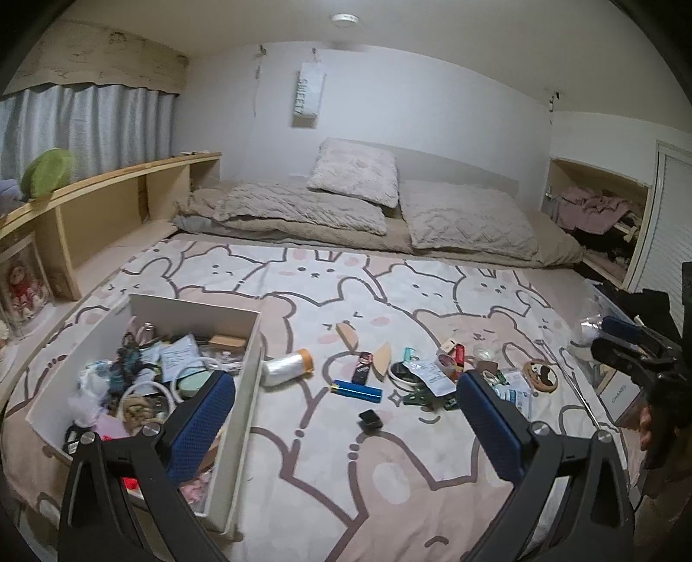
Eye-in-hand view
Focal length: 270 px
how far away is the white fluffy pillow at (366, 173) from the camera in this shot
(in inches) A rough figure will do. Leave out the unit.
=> 42
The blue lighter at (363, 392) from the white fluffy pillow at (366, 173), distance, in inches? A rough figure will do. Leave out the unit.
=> 37
